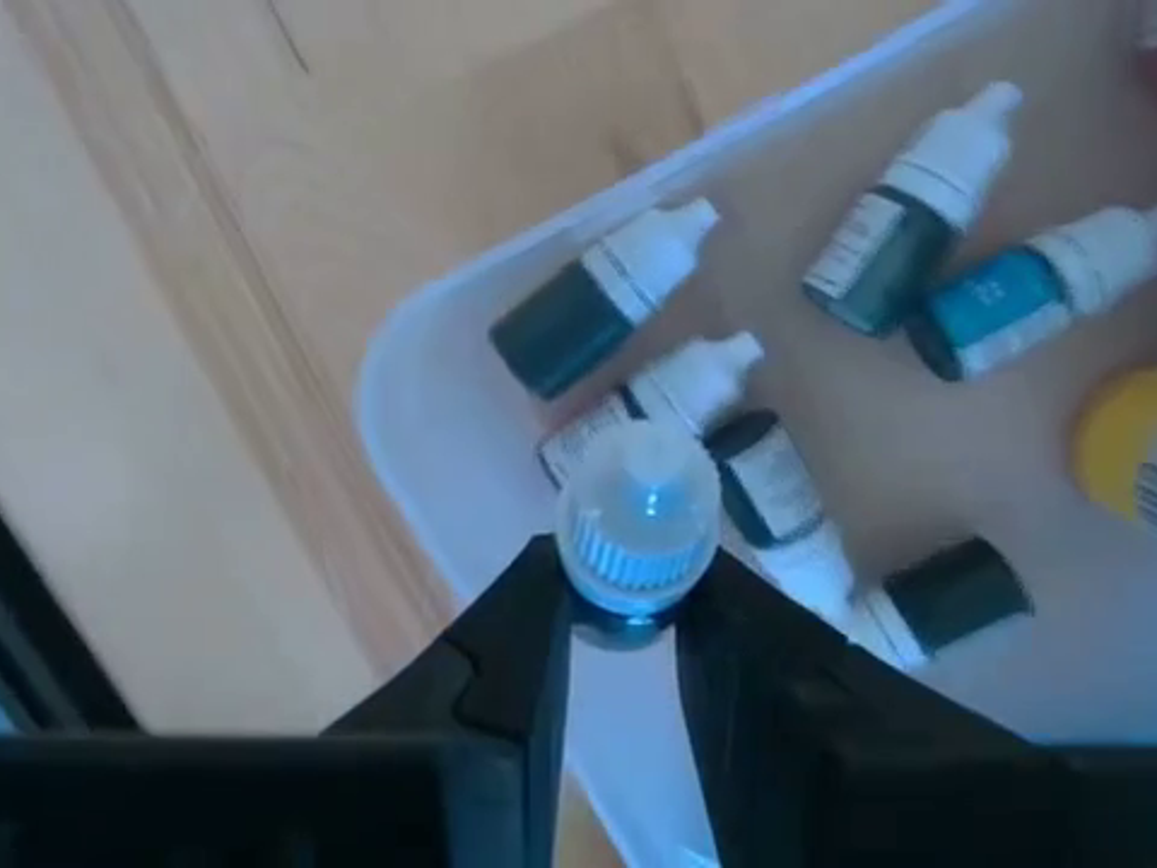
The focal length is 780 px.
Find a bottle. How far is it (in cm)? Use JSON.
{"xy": [912, 218], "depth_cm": 13.9}
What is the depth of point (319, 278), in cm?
16.7
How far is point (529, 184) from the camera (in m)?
0.158
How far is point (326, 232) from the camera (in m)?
0.164
